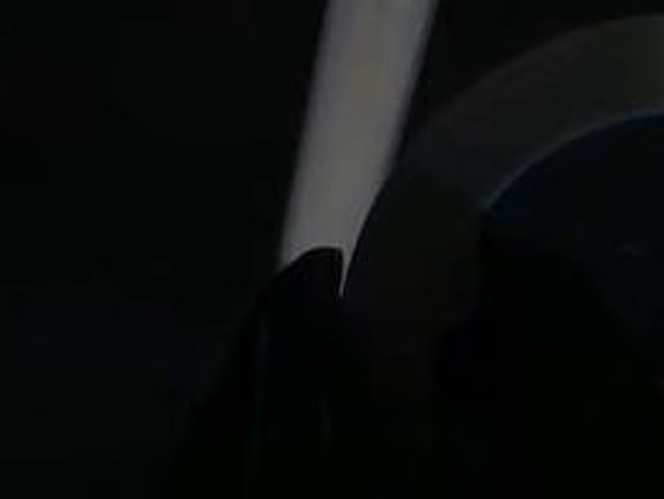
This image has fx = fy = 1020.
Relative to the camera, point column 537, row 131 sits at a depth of 9.8 centimetres.
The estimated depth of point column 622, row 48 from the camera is 9.7 centimetres.
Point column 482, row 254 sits 9.9 centimetres from the camera.
